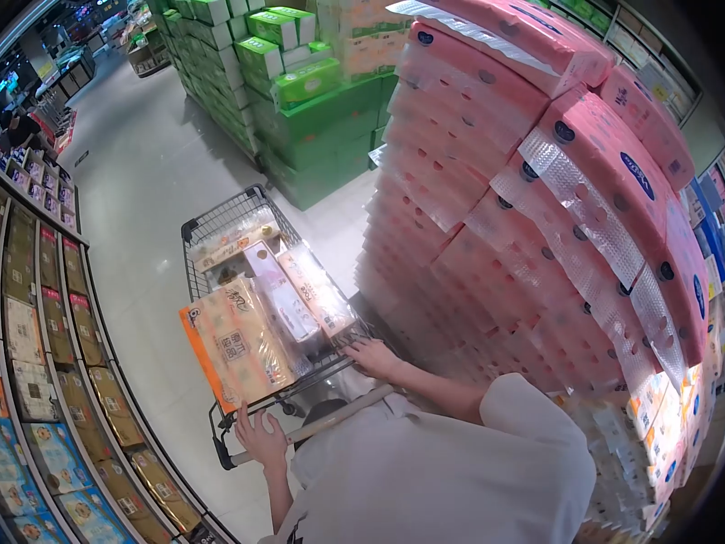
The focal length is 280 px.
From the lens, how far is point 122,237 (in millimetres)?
1657

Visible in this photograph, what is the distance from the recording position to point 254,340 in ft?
1.957

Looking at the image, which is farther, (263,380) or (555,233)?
(263,380)

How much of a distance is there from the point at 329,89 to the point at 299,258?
3.046 feet

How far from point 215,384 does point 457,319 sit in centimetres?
69.7

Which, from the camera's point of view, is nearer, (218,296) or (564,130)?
(564,130)

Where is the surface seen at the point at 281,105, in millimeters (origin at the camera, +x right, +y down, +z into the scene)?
(-336, -734, 1029)

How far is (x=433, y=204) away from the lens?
54.7cm

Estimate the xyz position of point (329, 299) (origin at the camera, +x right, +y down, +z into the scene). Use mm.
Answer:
(-88, 75, 747)

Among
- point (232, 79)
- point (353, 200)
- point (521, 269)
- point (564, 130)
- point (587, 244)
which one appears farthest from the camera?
point (353, 200)

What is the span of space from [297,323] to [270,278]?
0.521ft

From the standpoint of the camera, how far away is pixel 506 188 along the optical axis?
1.203 ft

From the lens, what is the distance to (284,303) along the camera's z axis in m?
0.725

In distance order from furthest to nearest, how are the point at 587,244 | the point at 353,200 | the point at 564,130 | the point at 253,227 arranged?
the point at 353,200 > the point at 253,227 > the point at 587,244 > the point at 564,130

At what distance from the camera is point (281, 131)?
1266 mm

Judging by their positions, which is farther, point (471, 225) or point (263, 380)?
point (263, 380)

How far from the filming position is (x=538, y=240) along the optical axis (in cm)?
42.8

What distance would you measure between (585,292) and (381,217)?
22.89 inches

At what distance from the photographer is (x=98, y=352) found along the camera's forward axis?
1105mm

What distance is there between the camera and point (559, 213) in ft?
1.132

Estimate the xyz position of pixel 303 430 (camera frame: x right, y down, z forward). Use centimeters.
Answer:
(-12.2, 35.2, 53.6)

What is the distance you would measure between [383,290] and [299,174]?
0.872 metres

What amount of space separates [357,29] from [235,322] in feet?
4.113
